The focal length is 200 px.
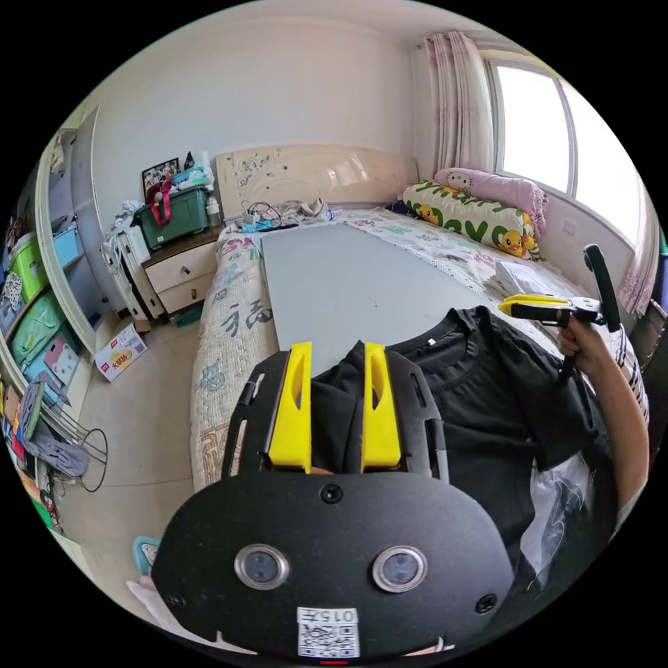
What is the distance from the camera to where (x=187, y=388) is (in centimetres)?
85.6

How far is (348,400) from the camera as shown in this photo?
211 millimetres

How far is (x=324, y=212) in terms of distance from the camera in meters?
1.138

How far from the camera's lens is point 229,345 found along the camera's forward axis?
34.7cm

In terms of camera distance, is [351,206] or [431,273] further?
[351,206]

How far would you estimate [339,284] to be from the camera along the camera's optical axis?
1.498 ft

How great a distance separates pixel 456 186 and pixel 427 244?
0.971 m

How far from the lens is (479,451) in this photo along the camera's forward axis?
16.3 cm

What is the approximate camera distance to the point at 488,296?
0.428 metres

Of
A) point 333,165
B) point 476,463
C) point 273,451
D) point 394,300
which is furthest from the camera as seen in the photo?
point 333,165

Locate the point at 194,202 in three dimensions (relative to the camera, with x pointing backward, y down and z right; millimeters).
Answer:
(-952, -981, -1005)

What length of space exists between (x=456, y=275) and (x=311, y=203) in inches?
48.28

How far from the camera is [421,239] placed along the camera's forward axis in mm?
850

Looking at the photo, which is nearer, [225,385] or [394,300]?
[225,385]

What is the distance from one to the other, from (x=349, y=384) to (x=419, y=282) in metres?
0.360

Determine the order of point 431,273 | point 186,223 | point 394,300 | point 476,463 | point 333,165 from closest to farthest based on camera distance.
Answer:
point 476,463 → point 394,300 → point 431,273 → point 186,223 → point 333,165

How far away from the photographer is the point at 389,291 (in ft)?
1.397

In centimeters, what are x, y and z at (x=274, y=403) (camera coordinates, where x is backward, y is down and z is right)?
(-7.9, 2.7, -2.6)

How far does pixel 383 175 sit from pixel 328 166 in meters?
0.635

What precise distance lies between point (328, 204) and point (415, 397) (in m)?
2.036

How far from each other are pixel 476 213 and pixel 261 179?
1.684m

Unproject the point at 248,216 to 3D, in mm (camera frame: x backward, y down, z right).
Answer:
(-1094, -838, -591)
